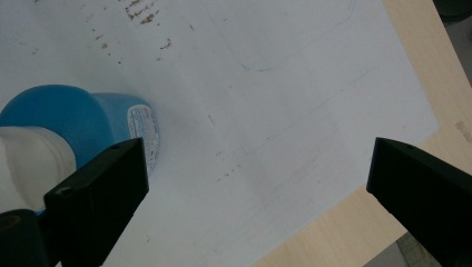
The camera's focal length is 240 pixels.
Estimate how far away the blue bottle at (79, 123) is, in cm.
14.4
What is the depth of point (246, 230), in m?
0.30
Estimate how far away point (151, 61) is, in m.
0.27
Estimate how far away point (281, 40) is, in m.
0.29
